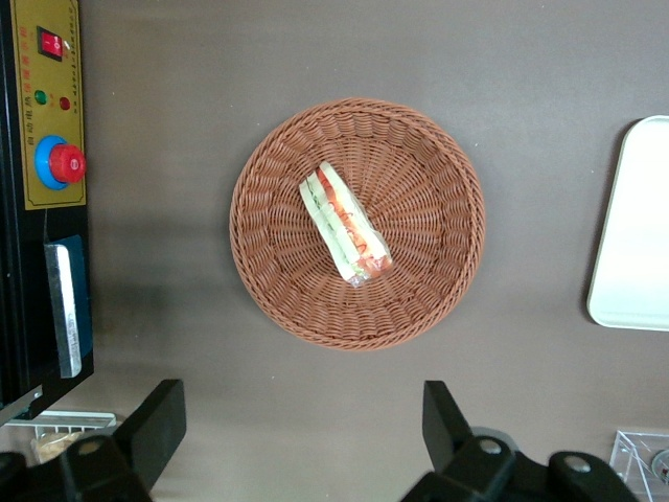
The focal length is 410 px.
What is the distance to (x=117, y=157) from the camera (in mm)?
519

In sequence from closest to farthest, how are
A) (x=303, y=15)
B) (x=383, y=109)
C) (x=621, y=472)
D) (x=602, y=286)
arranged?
(x=383, y=109) → (x=303, y=15) → (x=602, y=286) → (x=621, y=472)

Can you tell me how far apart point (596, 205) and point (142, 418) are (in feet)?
1.84

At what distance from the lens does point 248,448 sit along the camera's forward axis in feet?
1.99

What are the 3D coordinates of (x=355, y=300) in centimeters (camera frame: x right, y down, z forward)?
(2.4, 5.8, 53.6)

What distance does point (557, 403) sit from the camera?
22.53 inches

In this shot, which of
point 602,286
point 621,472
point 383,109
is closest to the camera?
point 383,109

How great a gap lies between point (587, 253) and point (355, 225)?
0.32 meters

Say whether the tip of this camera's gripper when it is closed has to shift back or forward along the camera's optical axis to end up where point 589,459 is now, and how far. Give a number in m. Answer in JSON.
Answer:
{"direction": "back", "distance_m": 0.068}

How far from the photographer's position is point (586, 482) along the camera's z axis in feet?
0.29

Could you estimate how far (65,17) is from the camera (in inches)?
17.61

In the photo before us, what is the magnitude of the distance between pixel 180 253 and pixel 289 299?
0.530 feet

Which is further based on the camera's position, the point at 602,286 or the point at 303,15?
the point at 602,286

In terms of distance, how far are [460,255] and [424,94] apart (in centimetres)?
20.0

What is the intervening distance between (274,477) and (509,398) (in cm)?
36.9

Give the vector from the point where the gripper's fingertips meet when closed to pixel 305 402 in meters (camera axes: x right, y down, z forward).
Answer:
(-0.034, 0.158, 0.423)

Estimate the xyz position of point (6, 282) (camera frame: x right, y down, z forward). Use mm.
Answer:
(-325, 26, 396)

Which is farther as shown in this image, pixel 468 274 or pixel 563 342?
pixel 563 342

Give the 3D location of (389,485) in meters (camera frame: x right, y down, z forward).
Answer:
(0.079, 0.348, 0.612)

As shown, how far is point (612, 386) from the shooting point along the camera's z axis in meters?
0.56

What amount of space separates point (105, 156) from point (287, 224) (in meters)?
0.25

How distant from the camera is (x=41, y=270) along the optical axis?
1.437ft

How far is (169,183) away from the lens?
1.721 ft

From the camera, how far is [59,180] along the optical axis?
443mm

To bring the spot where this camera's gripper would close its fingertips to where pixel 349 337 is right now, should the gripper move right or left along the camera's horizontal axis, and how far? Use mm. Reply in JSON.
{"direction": "right", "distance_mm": 28}

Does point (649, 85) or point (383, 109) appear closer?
point (383, 109)

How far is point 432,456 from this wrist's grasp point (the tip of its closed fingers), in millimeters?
55
